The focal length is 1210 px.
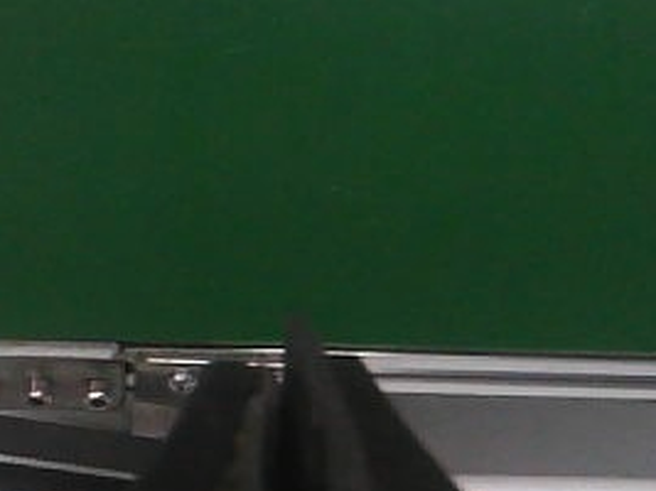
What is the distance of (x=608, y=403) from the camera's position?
0.336 meters

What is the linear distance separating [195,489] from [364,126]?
0.277m

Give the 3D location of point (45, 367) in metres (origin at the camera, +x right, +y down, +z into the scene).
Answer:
(-0.070, 0.030, 0.302)

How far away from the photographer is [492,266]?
333mm

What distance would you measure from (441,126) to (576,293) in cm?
6.5

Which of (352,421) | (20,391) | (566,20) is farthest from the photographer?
(566,20)

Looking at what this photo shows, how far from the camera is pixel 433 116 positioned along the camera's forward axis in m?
0.362

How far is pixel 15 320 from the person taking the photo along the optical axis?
0.305m

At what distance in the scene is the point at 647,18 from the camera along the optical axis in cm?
39.7

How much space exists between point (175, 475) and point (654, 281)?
0.879ft

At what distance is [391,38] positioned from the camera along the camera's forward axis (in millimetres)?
380

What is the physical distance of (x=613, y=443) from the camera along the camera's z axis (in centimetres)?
36.3

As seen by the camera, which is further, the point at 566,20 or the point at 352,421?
the point at 566,20

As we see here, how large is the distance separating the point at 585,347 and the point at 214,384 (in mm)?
231

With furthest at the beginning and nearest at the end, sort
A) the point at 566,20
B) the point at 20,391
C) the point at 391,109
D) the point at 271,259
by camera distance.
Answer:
the point at 566,20 > the point at 391,109 > the point at 271,259 > the point at 20,391

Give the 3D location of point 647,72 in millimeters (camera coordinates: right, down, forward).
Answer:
(100, -54, 383)

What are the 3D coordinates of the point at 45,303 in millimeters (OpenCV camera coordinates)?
(-72, 15, 309)

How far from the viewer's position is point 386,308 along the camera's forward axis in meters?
0.321

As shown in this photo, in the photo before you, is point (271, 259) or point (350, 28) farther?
point (350, 28)

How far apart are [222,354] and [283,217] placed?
46mm

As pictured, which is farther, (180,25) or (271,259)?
(180,25)

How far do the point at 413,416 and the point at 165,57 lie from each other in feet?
0.425

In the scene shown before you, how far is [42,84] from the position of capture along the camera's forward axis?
353mm
